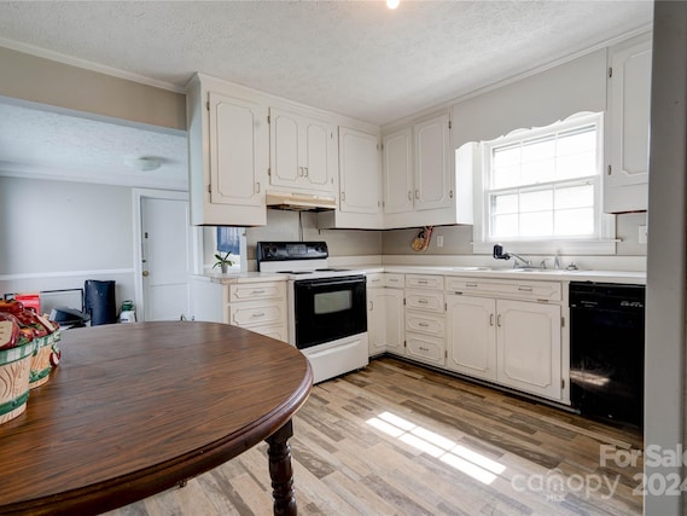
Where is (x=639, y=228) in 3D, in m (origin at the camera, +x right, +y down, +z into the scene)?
(1.97, -0.19, 2.37)

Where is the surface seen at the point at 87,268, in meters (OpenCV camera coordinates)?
(-3.71, 0.16, 5.02)

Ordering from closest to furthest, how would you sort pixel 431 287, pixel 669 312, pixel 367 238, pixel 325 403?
1. pixel 669 312
2. pixel 325 403
3. pixel 431 287
4. pixel 367 238

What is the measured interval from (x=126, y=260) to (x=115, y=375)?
5293 mm

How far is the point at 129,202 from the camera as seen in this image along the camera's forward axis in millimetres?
5292

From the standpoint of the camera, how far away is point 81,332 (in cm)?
121

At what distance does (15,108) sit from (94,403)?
3.56 metres

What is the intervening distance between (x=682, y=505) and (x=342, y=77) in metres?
2.84

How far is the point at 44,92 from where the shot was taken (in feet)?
7.22

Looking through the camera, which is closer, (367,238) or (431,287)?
(431,287)

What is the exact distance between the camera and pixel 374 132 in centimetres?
375

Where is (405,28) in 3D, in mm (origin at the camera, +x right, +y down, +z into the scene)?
(367, -1370, 2096)

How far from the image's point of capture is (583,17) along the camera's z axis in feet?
6.69

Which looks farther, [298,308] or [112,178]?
[112,178]

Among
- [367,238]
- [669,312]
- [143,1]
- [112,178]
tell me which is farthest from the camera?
[112,178]

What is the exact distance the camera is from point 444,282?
2924 mm

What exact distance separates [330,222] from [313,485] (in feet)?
7.74

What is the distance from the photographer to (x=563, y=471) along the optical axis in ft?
5.62

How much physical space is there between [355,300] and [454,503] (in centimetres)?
180

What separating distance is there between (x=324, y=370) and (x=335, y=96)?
7.63ft

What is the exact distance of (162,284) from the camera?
549cm

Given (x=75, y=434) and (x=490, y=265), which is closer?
(x=75, y=434)

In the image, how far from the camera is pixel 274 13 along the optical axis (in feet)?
6.31
